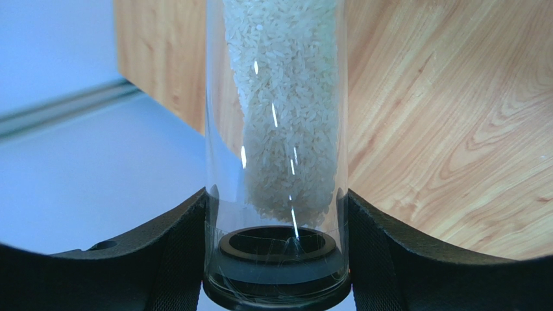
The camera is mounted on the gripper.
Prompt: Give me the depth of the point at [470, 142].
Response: 27.2 cm.

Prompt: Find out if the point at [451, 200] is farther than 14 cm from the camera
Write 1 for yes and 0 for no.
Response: 1

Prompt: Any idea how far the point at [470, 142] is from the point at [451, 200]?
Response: 7.3 cm.

